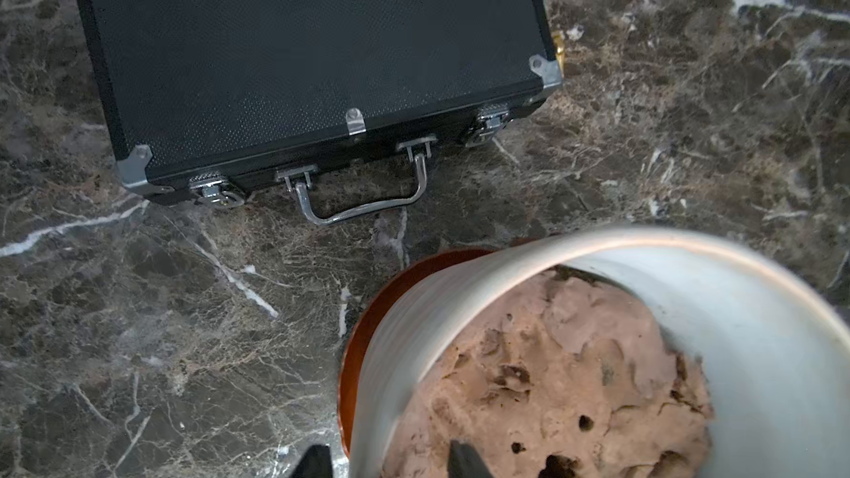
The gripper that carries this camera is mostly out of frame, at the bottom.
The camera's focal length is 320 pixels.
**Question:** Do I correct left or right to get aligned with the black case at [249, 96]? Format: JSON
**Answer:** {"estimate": "left"}

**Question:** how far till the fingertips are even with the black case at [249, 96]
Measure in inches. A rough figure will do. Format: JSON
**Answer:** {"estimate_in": 7}

